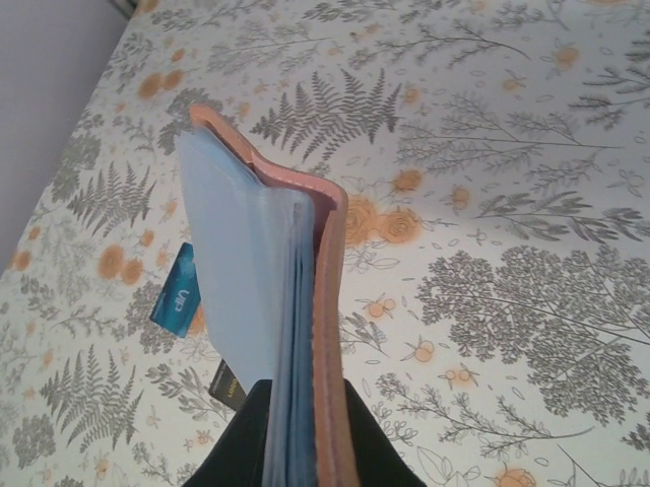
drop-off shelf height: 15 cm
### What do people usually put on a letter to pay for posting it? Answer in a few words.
A postage stamp

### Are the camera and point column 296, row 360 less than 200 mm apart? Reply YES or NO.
YES

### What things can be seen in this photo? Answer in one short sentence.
A folded light blue and pinkish-orange item held by dark gripper fingers, a blue card and a dark card are seen over a plant-patterned surface.

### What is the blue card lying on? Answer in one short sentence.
The blue card is lying on a pale surface printed with ferns and other plants.

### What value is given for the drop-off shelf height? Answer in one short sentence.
The drop-off shelf height is given as 15 cm.

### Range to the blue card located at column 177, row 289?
around 423 mm

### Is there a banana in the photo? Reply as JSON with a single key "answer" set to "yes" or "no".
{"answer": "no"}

